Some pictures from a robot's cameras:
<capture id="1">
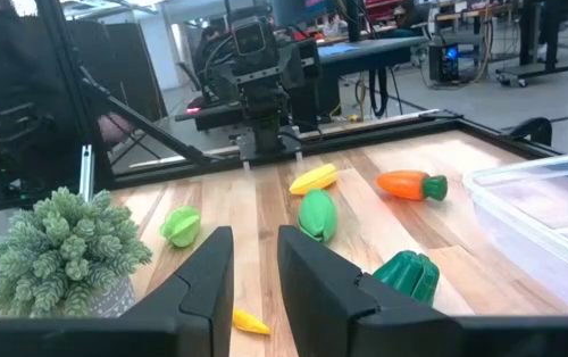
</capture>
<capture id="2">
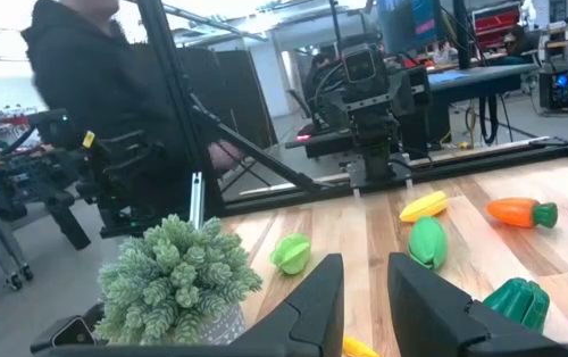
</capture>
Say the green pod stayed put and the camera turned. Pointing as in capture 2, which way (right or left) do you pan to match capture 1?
right
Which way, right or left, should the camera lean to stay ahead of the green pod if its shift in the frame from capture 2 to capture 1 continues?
left
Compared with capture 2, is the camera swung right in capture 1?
yes
